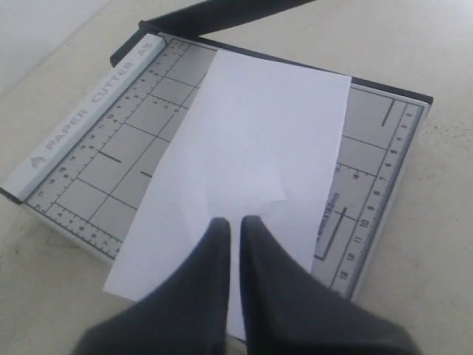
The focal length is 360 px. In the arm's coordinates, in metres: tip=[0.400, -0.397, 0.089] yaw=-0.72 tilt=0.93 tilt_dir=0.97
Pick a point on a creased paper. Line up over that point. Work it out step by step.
Creased paper: pixel (251, 155)
Where the gripper would land: (267, 315)
Offset right in the picture ≈ -0.002 m
Offset up in the picture ≈ 0.081 m
Picture right, in the arm's axes = (cos(yaw), sin(yaw)) = (cos(-0.72), sin(-0.72)) = (0.752, -0.659)
Picture up, in the arm's axes = (-sin(yaw), cos(yaw)) = (0.659, 0.752)
Move = offset right × picture right + offset up × picture up = -0.002 × (0.752, -0.659) + 0.081 × (0.659, 0.752) = (0.052, 0.062) m
Goal = tip + move = (0.400, -0.397) + (0.052, 0.062) = (0.452, -0.335) m
Length of the move = √(0.052² + 0.062²) = 0.081 m
Already lined up (within 0.02 m)? 0.081 ≥ 0.02, so no
